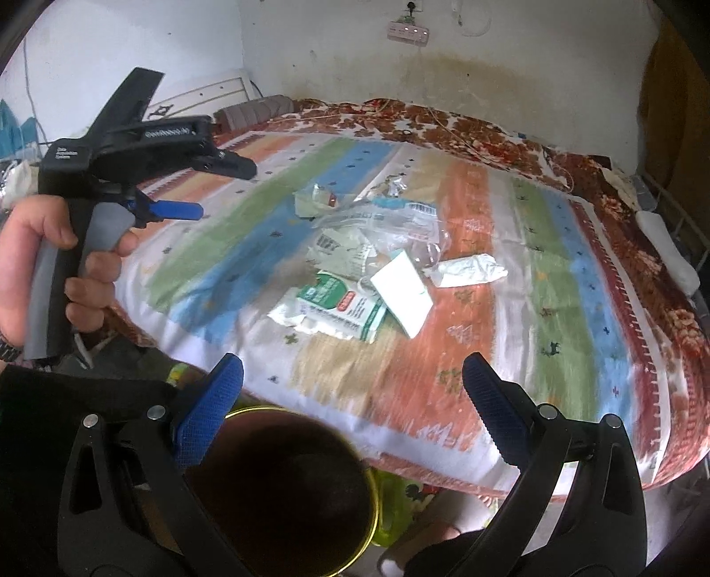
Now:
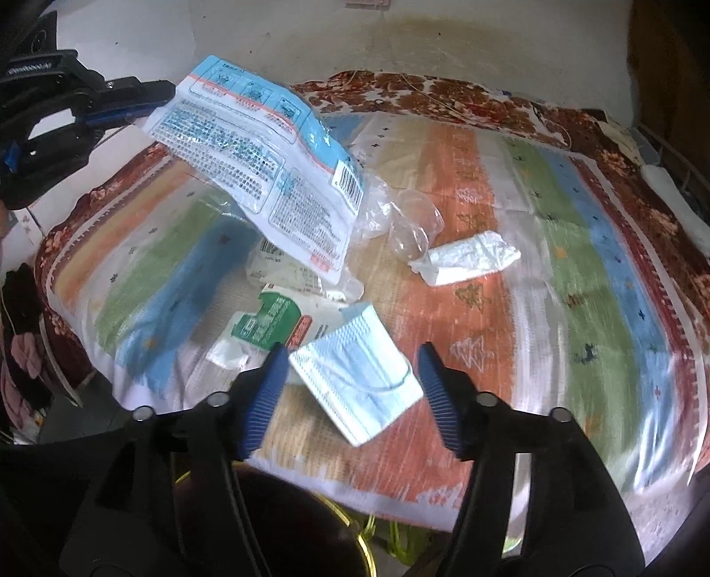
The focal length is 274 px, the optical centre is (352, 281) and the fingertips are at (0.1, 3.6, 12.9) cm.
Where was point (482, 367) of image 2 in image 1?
[469, 344]
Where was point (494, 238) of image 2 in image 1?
[488, 259]
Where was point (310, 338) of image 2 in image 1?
[354, 305]
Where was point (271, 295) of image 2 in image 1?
[326, 276]
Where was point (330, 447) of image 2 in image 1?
[360, 384]
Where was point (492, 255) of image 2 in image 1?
[484, 271]
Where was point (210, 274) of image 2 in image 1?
[265, 258]
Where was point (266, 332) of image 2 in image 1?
[323, 297]
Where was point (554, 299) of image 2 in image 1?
[529, 309]
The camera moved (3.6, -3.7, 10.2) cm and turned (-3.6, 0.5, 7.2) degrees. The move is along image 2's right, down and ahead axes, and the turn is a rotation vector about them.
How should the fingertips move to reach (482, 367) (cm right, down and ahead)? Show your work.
Same point in image 1: (469, 344)
Lens distortion: too large to triangulate
Depth ≈ 21.5 cm
Right of the camera ≈ 11.6 cm
Down from the camera ≈ 7.7 cm
From the fingertips = (right, down, depth) - fingertips = (11.6, 7.7, 21.5) - (0.1, 3.6, 12.9) = (11.5, 4.1, 8.6) cm
Between the fingers? no
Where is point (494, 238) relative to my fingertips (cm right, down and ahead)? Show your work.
Same point in image 1: (488, 259)
Lens distortion: too large to triangulate
Depth ≈ 30.9 cm
Right of the camera ≈ 17.9 cm
Down from the camera ≈ -5.4 cm
From the fingertips = (right, down, depth) - fingertips = (17.9, -5.4, 30.9) - (0.1, 3.6, 12.9) = (17.8, -9.0, 18.0) cm
Between the fingers? no
